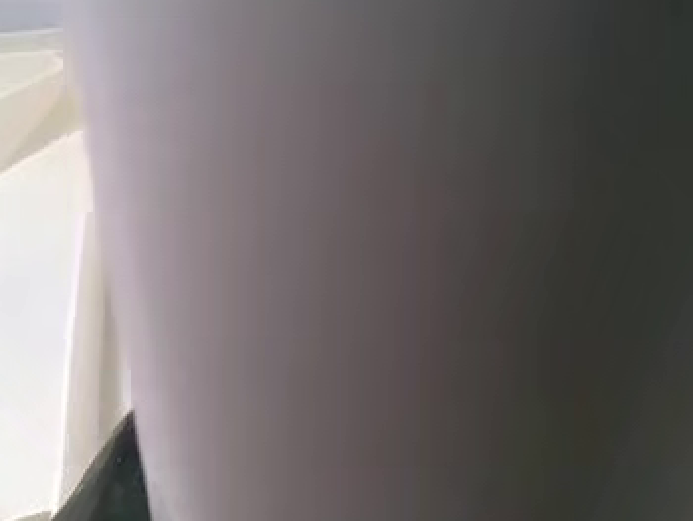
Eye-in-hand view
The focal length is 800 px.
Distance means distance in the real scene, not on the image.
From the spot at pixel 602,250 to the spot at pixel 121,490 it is 0.04 meters.
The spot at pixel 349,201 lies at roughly 0.05 meters from the camera.
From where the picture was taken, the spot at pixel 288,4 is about 0.05 meters away.
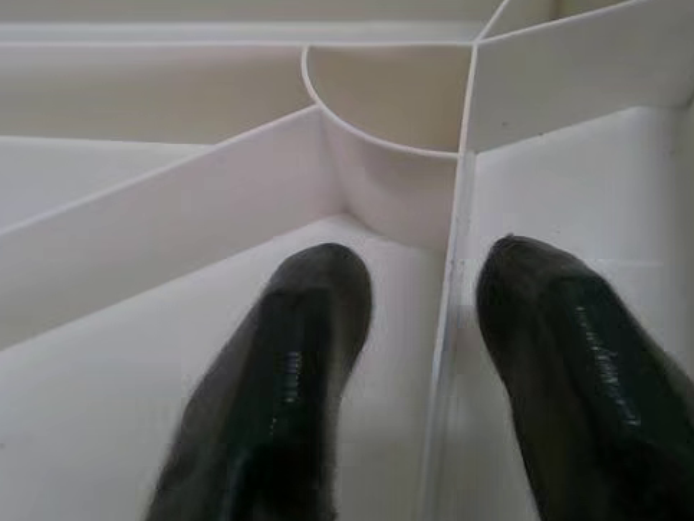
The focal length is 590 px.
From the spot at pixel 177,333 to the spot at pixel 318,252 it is 0.07 meters.
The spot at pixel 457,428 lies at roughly 0.09 meters from the camera.
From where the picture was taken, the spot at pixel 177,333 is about 0.15 meters away.
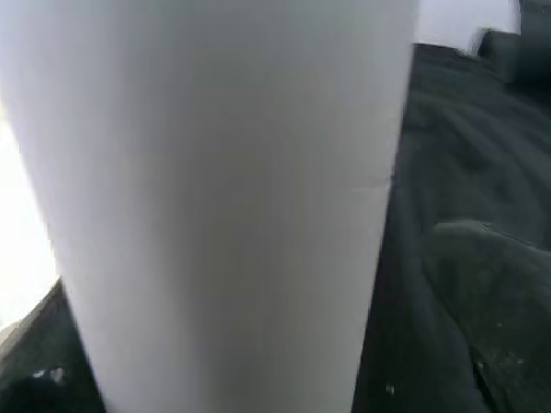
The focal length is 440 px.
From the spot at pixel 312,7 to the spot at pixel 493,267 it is 0.05 meters.
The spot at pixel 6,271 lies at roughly 0.19 meters from the camera.
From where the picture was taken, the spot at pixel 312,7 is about 0.04 meters away.
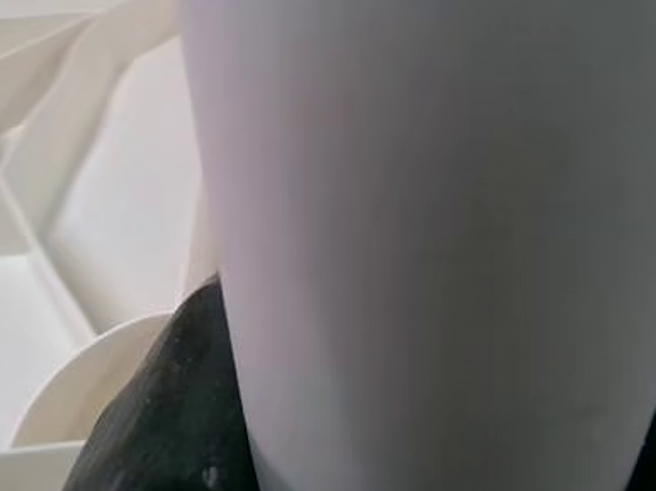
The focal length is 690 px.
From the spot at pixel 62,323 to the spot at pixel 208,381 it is 0.15 meters.
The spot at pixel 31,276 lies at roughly 0.21 meters from the camera.
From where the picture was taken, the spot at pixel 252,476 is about 0.06 meters away.
